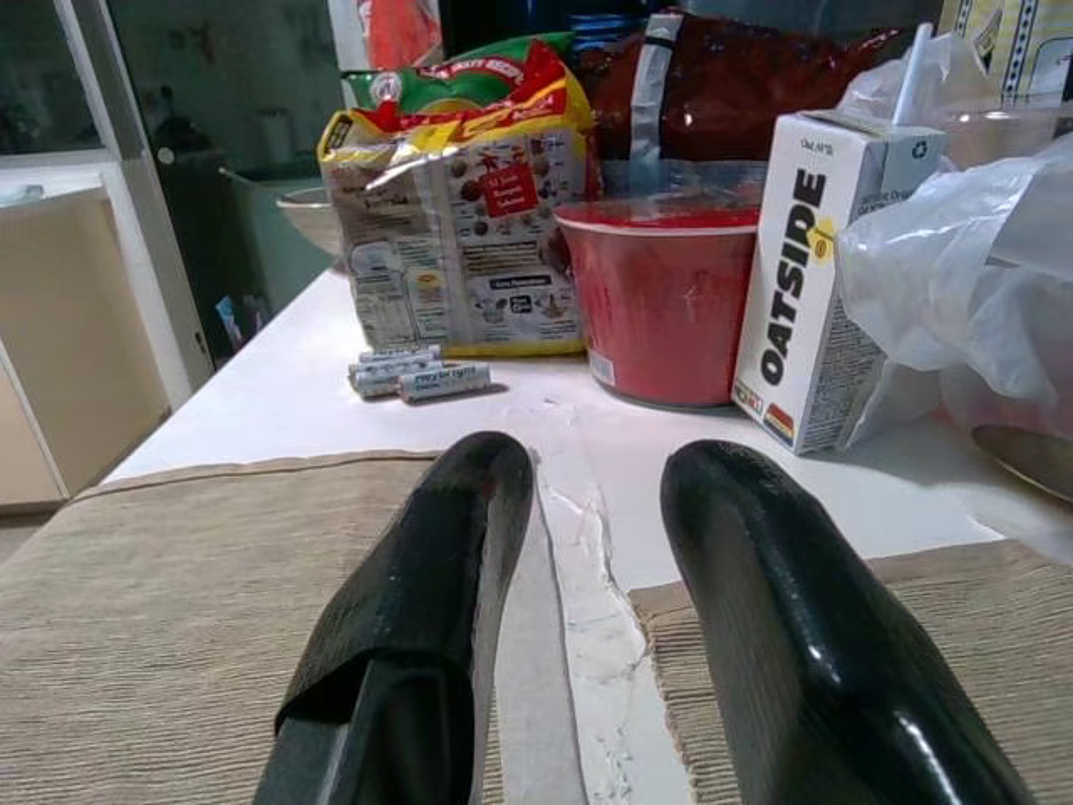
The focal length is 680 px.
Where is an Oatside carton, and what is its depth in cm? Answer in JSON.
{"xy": [840, 166], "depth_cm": 22.1}
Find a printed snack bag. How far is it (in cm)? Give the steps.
Pixel: (445, 200)
Edge pixels: (344, 245), (594, 188)
Size in pixels = √((594 - 344)² + (245 - 188)²) = 256 px
Physical size ≈ 14.8 cm
Distance = focal length × physical size / size in pixels = 680 × 14.8 / 256 = 39.3 cm
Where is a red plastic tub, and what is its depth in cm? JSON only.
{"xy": [661, 264], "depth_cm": 28.6}
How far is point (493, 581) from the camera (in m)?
0.073
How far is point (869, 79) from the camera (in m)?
0.261
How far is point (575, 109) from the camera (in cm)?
36.4
